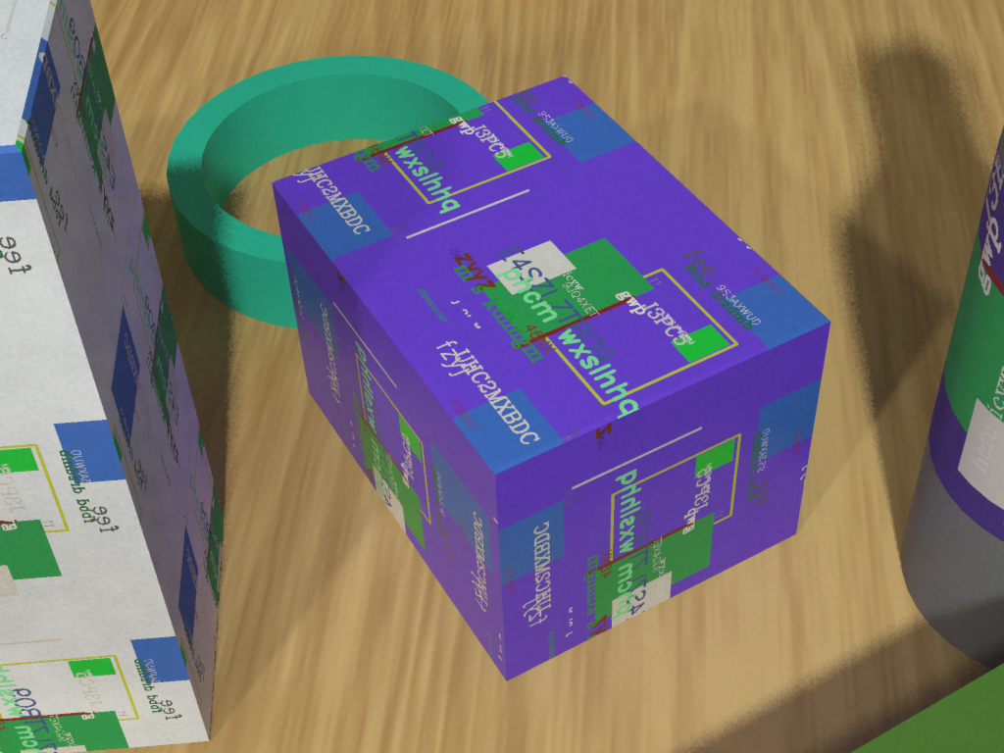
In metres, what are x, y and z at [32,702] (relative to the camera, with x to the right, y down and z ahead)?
(-0.095, 0.066, 0.311)

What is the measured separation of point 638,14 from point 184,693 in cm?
29.9

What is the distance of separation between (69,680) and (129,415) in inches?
2.63

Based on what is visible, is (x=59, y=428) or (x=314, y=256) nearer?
(x=59, y=428)

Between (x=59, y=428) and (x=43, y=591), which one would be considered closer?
(x=59, y=428)

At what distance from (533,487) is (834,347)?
0.140m

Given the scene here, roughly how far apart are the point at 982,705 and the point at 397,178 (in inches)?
6.85

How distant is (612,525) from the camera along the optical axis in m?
0.316

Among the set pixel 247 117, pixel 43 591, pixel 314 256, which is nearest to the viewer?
pixel 43 591

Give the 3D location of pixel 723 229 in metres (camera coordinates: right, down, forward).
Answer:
(0.048, -0.032, 0.330)

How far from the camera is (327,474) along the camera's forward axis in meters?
0.378

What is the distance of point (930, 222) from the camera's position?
0.438m

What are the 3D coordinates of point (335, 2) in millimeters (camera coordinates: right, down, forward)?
(-57, -129, 530)

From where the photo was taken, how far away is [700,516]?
33.2cm

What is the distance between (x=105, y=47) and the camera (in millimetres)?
515

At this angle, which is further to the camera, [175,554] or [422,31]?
[422,31]

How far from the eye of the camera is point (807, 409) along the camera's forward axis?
0.327m

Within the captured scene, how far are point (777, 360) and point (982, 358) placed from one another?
41 mm

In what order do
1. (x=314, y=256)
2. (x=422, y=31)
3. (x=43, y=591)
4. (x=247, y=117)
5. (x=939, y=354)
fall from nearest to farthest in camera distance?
(x=43, y=591), (x=314, y=256), (x=939, y=354), (x=247, y=117), (x=422, y=31)

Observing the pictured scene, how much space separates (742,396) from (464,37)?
240mm

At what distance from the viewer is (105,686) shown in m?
0.309

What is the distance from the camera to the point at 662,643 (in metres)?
0.340

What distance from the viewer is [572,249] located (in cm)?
32.8
